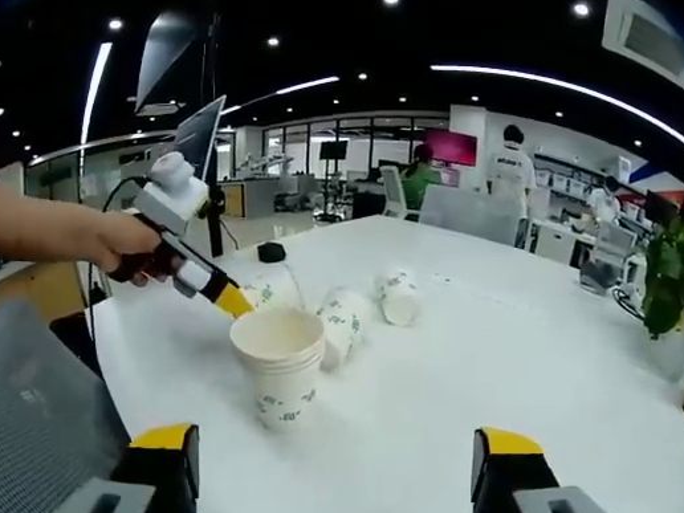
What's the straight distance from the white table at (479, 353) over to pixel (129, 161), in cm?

636.9 cm

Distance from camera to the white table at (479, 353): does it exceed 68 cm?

Nope

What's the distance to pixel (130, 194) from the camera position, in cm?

402.5 cm

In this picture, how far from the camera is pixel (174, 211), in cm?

24.3 cm

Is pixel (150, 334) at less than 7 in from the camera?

Nope

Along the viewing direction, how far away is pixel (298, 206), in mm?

5204 mm

